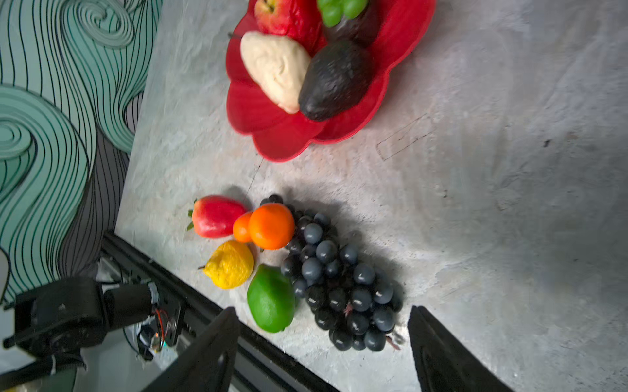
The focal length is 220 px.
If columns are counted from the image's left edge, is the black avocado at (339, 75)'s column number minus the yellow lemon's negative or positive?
positive

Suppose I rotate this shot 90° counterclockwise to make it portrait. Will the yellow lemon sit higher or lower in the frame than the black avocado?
lower

